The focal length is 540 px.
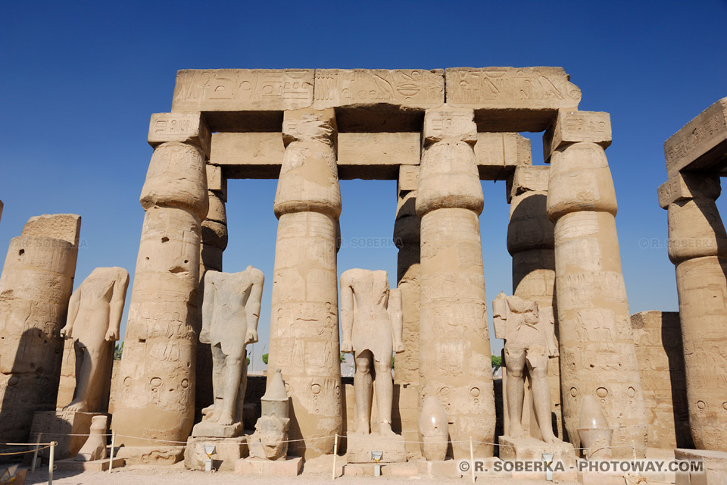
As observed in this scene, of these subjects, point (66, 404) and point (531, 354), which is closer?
point (531, 354)

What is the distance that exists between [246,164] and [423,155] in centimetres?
561

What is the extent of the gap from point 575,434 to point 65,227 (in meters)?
10.7

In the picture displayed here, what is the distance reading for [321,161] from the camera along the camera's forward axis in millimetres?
10320

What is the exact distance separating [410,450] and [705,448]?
6.44 meters

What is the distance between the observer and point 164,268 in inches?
391

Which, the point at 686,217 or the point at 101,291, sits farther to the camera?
the point at 686,217

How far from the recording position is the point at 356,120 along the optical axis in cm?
1134

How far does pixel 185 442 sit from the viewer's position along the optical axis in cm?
941

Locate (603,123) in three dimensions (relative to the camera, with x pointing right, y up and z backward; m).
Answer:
(4.73, 2.35, -10.71)

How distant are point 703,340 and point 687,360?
567 millimetres

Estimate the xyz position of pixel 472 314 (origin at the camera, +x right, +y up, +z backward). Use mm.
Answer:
(1862, -1239, -9328)

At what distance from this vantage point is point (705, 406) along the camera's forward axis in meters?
11.6

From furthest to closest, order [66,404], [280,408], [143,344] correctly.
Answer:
1. [66,404]
2. [143,344]
3. [280,408]

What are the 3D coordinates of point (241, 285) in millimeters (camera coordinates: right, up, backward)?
(-2004, -705, -8977)

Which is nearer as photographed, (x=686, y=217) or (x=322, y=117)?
(x=322, y=117)

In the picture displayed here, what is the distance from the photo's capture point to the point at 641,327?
1355 centimetres

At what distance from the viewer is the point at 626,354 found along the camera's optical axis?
30.5 ft

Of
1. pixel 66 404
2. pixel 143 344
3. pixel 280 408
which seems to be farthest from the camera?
pixel 66 404

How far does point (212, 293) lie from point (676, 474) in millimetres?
7303

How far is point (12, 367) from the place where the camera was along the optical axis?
979 centimetres

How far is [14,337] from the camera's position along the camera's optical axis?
33.0ft

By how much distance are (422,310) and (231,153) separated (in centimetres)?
750
